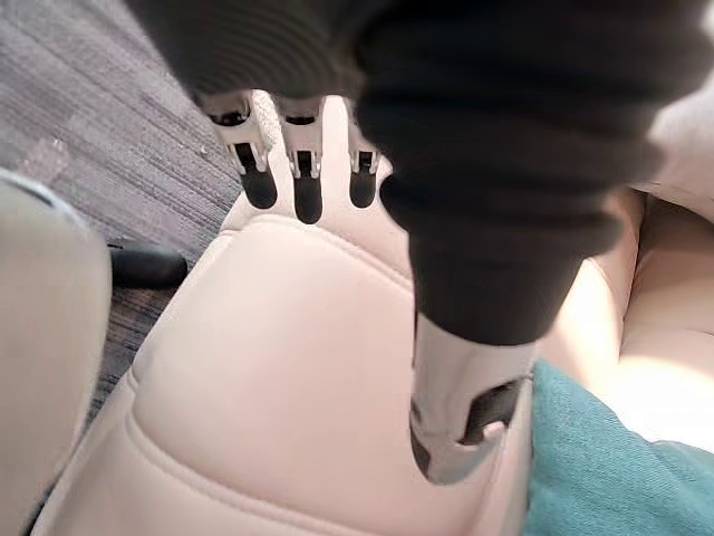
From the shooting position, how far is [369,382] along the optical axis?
23.6 centimetres

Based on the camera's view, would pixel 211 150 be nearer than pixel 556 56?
No

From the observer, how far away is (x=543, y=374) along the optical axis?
0.365m

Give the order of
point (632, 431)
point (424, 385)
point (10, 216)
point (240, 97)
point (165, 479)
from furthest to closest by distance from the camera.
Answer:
point (632, 431) → point (165, 479) → point (10, 216) → point (240, 97) → point (424, 385)

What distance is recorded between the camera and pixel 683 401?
436 mm

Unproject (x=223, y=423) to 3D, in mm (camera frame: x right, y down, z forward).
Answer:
(-92, 95, 218)

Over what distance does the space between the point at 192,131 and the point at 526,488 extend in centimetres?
65.3

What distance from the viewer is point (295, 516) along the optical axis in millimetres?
208

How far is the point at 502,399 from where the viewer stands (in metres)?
0.074

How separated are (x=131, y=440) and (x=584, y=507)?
14.66 inches

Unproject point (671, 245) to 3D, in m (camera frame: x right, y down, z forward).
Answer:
(0.541, -0.056, 0.594)

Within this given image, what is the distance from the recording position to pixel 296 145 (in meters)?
0.146

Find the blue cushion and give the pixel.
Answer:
[602, 470]

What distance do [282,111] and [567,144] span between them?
0.096 metres

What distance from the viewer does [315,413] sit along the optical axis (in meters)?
0.221

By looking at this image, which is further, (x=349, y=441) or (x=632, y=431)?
(x=632, y=431)

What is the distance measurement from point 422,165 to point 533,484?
0.381 metres

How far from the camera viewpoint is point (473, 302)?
0.202 feet
